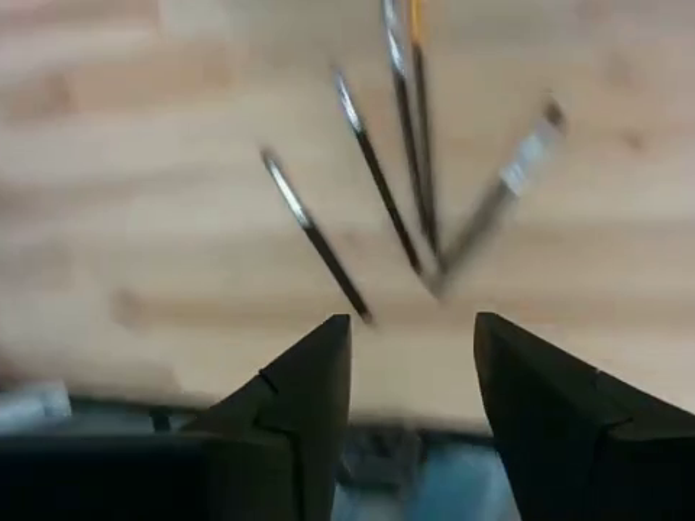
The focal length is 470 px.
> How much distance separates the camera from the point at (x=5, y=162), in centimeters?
Approx. 42 centimeters.
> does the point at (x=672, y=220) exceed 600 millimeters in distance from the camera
No.
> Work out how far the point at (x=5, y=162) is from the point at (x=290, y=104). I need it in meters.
Approx. 0.28 meters.
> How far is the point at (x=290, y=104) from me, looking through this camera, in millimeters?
Approx. 316 millimeters.
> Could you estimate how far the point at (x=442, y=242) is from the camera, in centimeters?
Approx. 30 centimeters.
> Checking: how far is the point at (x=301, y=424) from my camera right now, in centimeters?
Approx. 6 centimeters.
